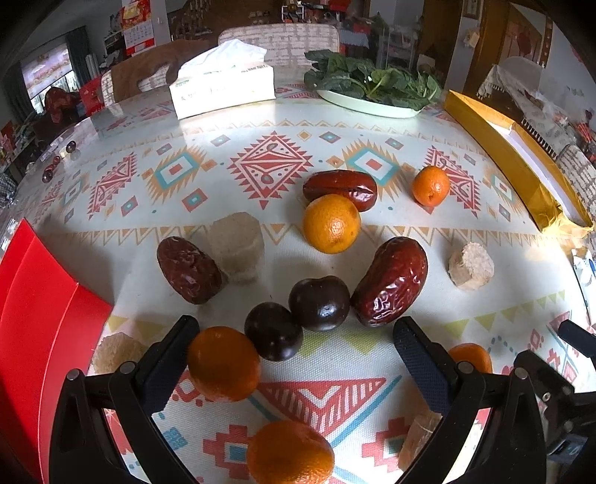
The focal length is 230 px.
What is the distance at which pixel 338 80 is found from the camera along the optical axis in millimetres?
230

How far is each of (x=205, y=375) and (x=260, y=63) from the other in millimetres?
342

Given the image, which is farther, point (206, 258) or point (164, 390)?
point (206, 258)

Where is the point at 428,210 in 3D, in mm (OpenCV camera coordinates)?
(104, -32, 159)

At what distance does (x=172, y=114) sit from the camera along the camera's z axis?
26.9 centimetres

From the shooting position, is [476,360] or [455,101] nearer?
[476,360]

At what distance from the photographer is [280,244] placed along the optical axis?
141 millimetres

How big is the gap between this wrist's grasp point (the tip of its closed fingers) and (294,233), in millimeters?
48

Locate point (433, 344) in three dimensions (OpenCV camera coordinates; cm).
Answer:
(5.6, 3.9, 7.7)

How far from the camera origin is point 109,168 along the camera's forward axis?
0.202 meters

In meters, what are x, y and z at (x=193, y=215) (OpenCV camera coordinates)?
(-0.076, -0.026, 0.155)

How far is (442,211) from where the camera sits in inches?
6.25

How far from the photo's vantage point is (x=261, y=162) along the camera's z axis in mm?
186

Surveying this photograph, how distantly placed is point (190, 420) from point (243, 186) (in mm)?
161

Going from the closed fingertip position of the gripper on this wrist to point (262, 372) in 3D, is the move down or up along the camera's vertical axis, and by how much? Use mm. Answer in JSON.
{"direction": "down", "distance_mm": 25}

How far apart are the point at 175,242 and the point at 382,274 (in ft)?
0.352

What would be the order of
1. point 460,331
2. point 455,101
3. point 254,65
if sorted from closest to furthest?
1. point 460,331
2. point 254,65
3. point 455,101

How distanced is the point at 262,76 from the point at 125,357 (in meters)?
0.320

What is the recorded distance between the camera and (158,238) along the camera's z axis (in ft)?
0.470

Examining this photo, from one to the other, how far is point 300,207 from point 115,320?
15.0cm

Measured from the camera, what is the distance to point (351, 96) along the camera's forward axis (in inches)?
9.40

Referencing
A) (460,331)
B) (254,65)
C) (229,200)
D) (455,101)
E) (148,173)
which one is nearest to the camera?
(460,331)

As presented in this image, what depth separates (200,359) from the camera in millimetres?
76

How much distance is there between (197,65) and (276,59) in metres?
0.515

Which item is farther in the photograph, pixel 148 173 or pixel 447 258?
pixel 148 173

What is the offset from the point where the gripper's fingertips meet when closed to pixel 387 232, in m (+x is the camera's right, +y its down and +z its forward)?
(0.061, -0.047, 0.016)

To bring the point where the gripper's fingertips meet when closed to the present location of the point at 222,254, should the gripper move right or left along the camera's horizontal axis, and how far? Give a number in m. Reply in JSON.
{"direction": "left", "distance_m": 0.034}
